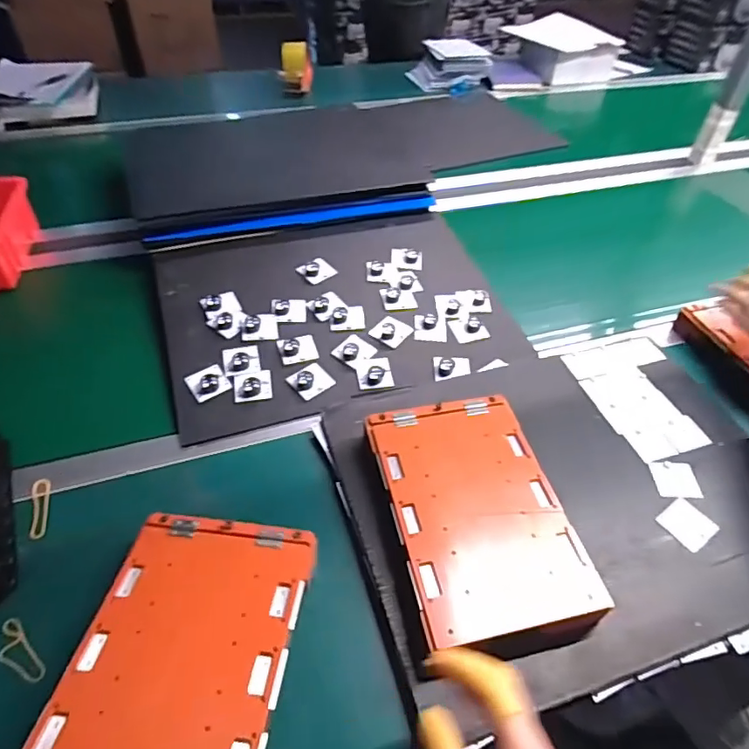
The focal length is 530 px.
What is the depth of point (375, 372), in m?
0.70
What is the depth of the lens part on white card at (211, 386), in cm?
68.1
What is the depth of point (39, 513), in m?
0.57
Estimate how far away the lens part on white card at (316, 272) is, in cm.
83.2
